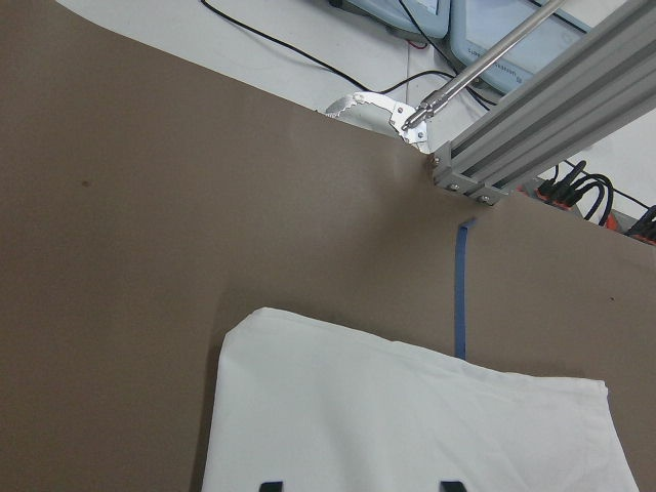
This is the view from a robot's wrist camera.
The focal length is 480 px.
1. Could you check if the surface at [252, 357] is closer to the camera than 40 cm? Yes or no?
Yes
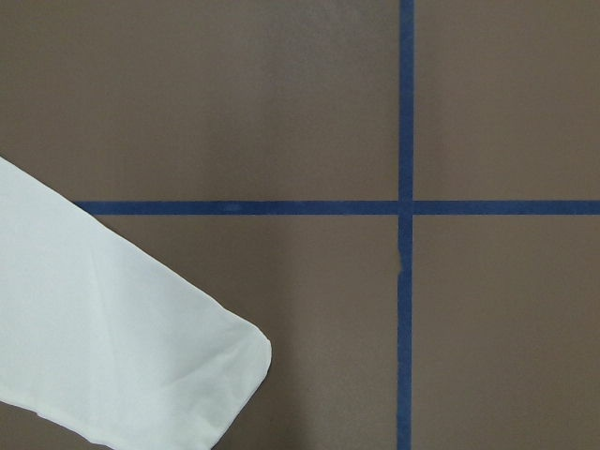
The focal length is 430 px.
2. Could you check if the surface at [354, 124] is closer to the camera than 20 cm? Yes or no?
No
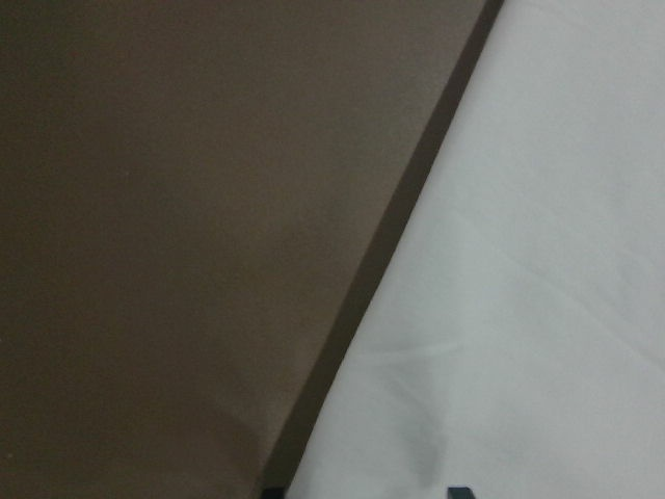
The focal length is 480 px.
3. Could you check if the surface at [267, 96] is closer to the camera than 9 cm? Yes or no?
No
